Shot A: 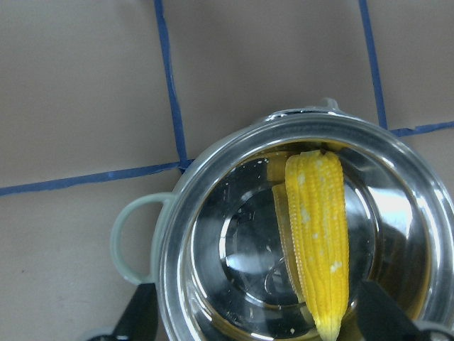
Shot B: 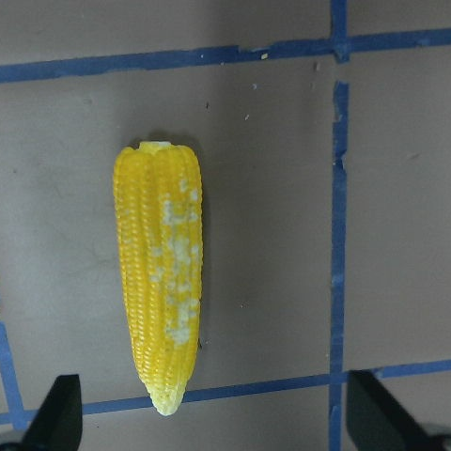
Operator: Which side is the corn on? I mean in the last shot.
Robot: Left.
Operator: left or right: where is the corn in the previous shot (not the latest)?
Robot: Right.
